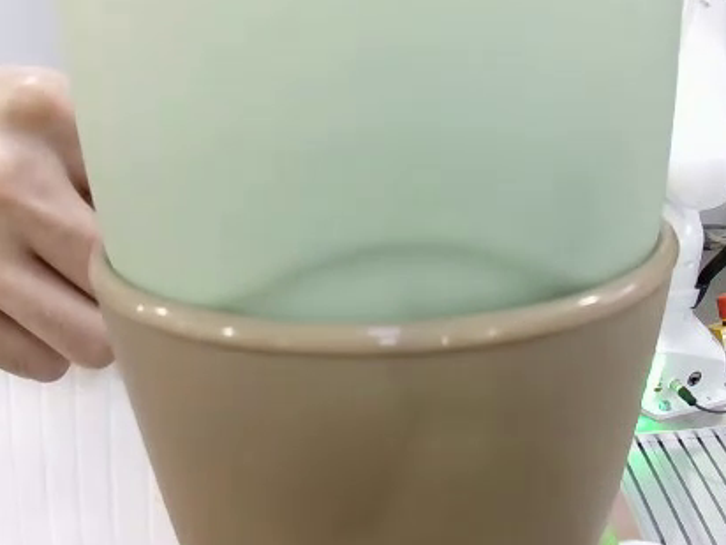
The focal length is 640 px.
Tell me the distance from the viewpoint to the spot at 624,512. Use m. Roughly is fine.
0.45 meters
Depth of the spot at 695,83 from the viewer (m)? Roughly is fine.
0.63 meters
Distance of the spot at 707,353 relative to the spot at 53,306 (m)? Roughly is fine.
0.84 meters
Estimate how far from the lens the spot at 647,501 is. Use m. Roughly is fine.
0.65 meters
Compare the depth of the spot at 718,14 and the spot at 53,306. Which is farther?
the spot at 718,14
How far are the spot at 624,512 and the spot at 679,542 from each other (m)? Roughly is fine.
0.21 meters
Is the spot at 707,353 more remote from the camera than the spot at 679,542? Return a boolean.
true
